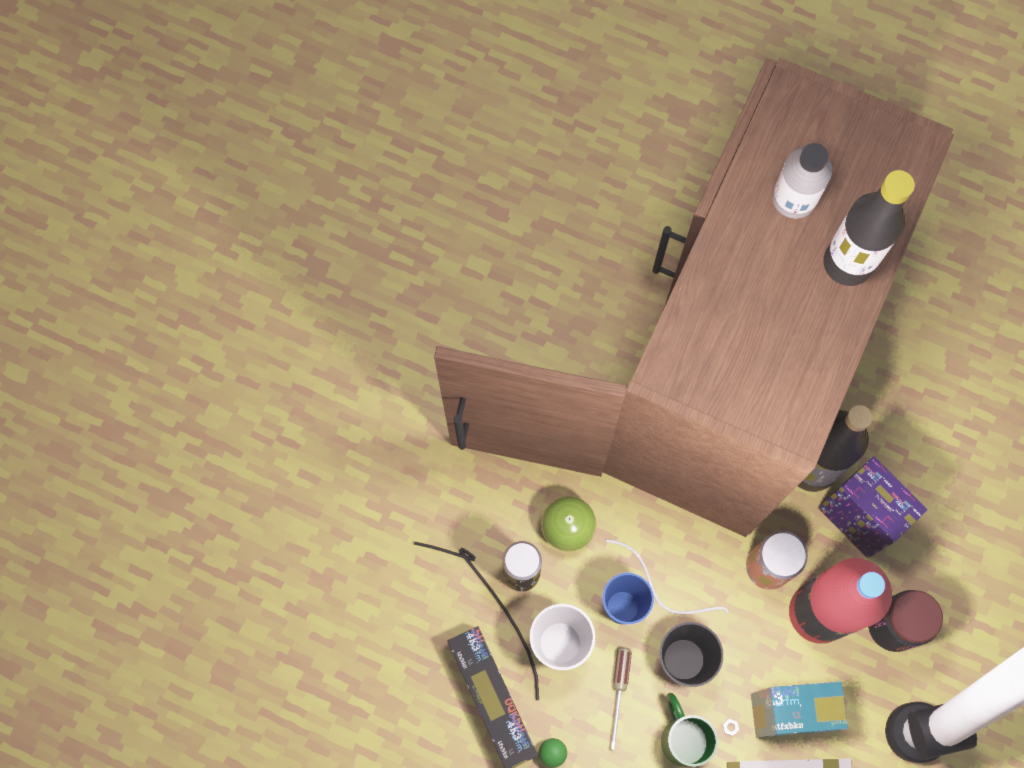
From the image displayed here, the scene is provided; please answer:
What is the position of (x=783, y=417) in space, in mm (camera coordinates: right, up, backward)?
(310, -38, -1637)

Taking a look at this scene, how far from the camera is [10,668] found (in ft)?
6.631

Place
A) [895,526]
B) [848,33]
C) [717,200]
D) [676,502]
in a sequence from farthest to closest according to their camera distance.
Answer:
1. [848,33]
2. [676,502]
3. [895,526]
4. [717,200]

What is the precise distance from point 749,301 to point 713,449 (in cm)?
18.2

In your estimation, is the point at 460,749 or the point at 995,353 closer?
the point at 460,749

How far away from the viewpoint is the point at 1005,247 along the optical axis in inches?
85.98

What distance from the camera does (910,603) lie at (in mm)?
1918

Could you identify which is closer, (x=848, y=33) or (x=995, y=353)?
(x=995, y=353)

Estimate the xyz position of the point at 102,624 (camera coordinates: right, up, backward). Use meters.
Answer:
(-0.581, -0.341, -2.037)

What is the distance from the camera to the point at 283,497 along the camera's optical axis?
6.839 feet

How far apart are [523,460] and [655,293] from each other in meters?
0.326

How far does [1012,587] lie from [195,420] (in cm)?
120.7

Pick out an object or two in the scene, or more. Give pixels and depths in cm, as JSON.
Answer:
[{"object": "box", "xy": [492, 698], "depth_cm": 196.9}]

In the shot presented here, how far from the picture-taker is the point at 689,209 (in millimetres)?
2201

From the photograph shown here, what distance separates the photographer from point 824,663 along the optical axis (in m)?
2.021

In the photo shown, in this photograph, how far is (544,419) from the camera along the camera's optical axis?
1.830 metres

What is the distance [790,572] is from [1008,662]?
44.0cm

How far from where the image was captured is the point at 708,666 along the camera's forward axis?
198.3cm
